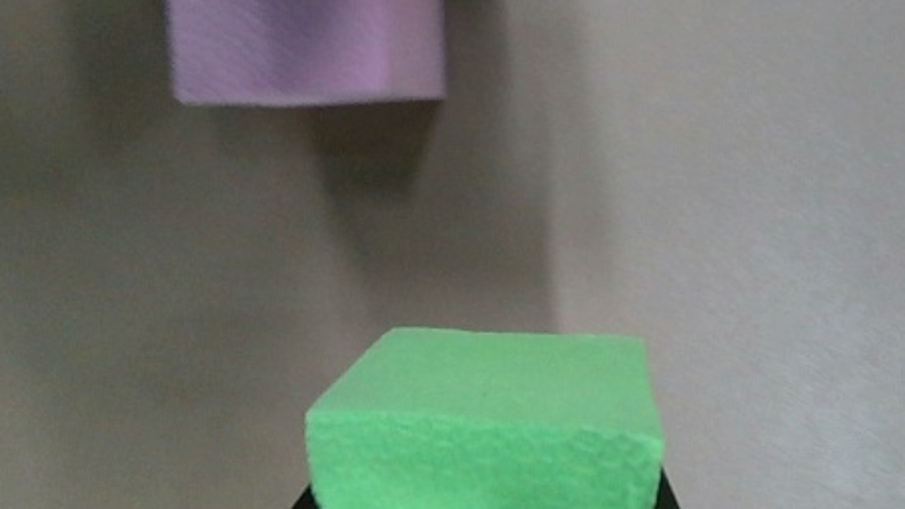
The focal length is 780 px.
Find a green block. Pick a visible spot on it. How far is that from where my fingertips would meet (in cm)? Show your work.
Where the fingertips would meet: pixel (494, 475), depth ≈ 16.4 cm
Green block: pixel (485, 465), depth ≈ 12.3 cm
Ahead = object depth - fingertip depth = 12.3 - 16.4 = -4.1 cm
Right of the fingertips ≈ 0.1 cm
Down from the fingertips ≈ -1.6 cm
Distance = sqrt(ahead^2 + right^2 + down^2) = sqrt((-4.1)^2 + 0.1^2 + (-1.6)^2) = 4.4 cm
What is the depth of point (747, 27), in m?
0.247
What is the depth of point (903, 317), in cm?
25.0
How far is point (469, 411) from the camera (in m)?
0.126
